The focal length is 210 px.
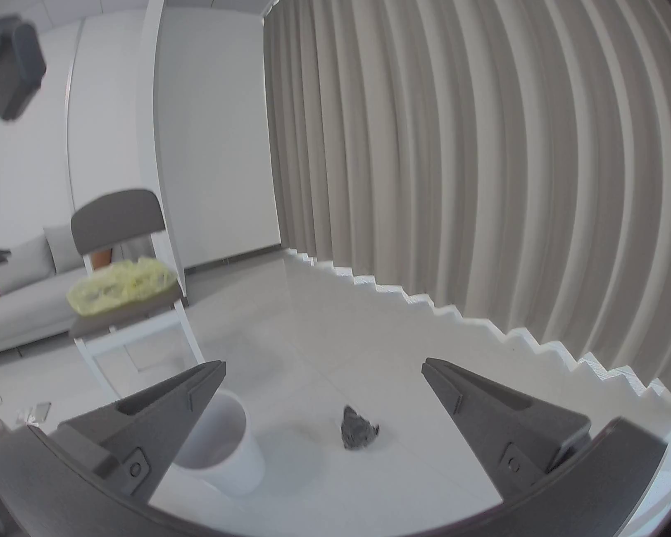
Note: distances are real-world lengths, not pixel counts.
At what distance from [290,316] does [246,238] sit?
1.405 metres

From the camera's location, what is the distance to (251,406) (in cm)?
65.6

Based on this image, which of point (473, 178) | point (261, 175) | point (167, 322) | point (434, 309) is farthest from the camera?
point (261, 175)

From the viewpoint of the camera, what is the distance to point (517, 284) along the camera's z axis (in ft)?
2.504

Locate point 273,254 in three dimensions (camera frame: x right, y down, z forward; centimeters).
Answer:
(-71.5, -15.5, 242.2)

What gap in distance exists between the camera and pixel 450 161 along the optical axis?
0.860 metres

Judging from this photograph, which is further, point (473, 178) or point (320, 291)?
point (320, 291)

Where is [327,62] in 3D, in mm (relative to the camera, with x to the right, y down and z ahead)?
(-36, -1510, 1182)

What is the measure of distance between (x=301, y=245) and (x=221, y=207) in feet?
3.066

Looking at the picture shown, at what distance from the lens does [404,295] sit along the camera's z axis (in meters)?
1.345

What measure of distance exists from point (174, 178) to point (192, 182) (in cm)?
18.4

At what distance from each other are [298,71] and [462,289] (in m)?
2.068

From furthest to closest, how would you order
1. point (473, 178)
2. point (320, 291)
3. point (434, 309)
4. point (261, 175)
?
point (261, 175)
point (320, 291)
point (434, 309)
point (473, 178)

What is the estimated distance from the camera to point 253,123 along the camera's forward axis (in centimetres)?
194.4

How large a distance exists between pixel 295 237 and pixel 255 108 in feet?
5.041

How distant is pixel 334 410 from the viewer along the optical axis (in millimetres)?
648

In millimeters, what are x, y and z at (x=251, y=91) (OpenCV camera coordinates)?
(-901, -1929, 1804)

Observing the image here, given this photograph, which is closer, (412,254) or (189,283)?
(412,254)

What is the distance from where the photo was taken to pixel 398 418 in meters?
0.597

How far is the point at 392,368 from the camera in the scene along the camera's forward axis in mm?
802

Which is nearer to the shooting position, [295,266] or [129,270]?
[129,270]

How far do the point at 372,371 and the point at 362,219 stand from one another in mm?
980

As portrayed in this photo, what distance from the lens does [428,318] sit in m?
1.097
